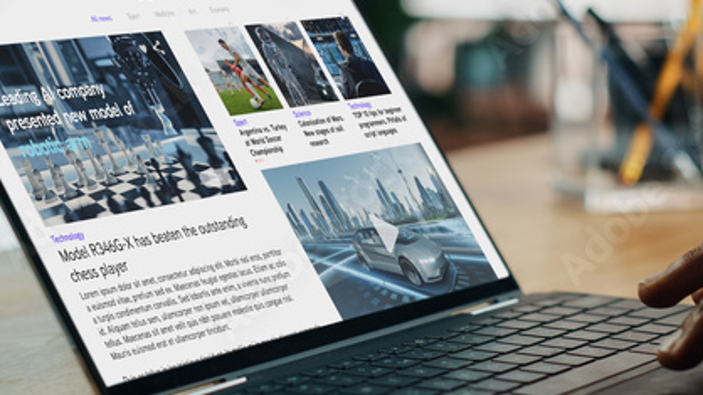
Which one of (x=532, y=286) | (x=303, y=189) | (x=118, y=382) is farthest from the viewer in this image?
(x=532, y=286)

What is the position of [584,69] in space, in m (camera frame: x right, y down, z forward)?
(0.21, -0.11, 1.27)

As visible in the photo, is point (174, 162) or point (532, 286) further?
point (532, 286)

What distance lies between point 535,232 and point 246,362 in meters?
0.51

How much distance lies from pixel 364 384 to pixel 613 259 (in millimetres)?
419

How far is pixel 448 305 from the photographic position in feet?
2.63

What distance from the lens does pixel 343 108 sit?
821 mm

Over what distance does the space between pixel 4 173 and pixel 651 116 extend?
77 centimetres

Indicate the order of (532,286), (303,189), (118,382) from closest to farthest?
(118,382) < (303,189) < (532,286)

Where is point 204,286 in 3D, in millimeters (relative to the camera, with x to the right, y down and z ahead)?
(-69, 42, 688)

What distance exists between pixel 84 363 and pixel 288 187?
0.17 metres

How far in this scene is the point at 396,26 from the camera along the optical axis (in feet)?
9.47

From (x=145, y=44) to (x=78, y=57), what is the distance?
0.14 feet

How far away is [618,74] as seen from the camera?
128cm

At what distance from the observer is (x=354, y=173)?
0.79m

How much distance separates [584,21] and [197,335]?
694 mm

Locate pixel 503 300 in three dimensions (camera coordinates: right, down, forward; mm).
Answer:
(89, 60, 841)

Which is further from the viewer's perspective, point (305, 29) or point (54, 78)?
point (305, 29)

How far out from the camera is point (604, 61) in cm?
128

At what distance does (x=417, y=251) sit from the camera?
0.80 metres

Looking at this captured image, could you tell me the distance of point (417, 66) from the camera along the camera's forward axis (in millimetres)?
6470

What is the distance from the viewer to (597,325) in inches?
30.7

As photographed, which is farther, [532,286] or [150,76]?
[532,286]
